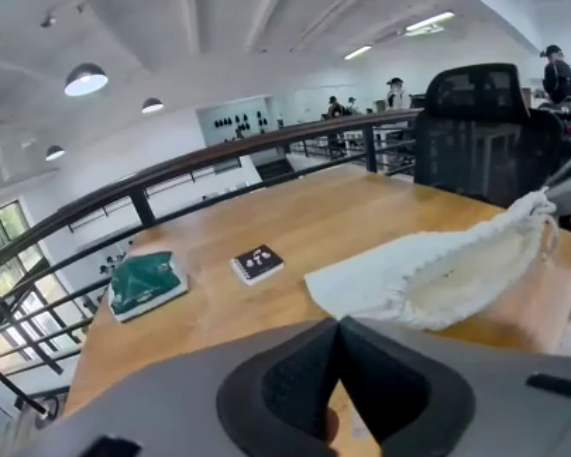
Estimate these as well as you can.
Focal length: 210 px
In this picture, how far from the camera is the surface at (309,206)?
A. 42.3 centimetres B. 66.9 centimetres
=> B. 66.9 centimetres
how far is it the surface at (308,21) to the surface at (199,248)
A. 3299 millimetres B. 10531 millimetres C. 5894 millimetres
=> C. 5894 millimetres
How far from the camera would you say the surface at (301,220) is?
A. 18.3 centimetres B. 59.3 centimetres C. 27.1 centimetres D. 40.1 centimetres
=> B. 59.3 centimetres
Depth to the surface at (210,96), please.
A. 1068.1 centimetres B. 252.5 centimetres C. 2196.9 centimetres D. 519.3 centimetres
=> D. 519.3 centimetres
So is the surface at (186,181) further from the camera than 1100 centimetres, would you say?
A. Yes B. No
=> B. No
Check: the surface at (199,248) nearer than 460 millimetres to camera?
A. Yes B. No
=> B. No
